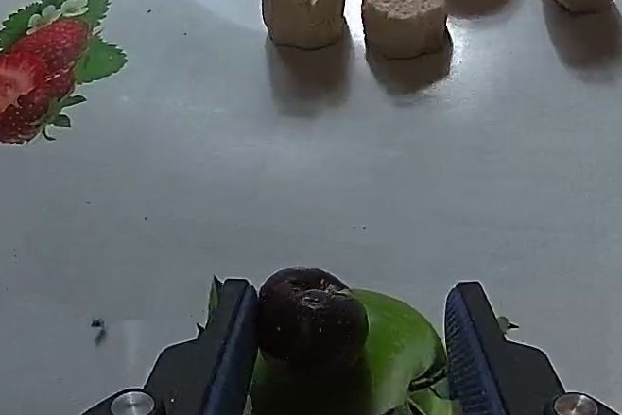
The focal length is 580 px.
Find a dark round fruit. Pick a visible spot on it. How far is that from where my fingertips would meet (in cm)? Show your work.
Where the fingertips would meet: pixel (351, 304), depth ≈ 12.9 cm
Dark round fruit: pixel (311, 320), depth ≈ 10.9 cm
Ahead = object depth − fingertip depth = 10.9 − 12.9 = -2.0 cm
Right of the fingertips ≈ -0.8 cm
Down from the fingertips ≈ -0.2 cm
Total distance = √(ahead² + right² + down²) = √((-2.0)² + (-0.8)² + (-0.2)²) = 2.2 cm
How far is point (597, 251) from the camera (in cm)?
13.1
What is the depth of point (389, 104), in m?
0.166
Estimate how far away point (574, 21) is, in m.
0.175
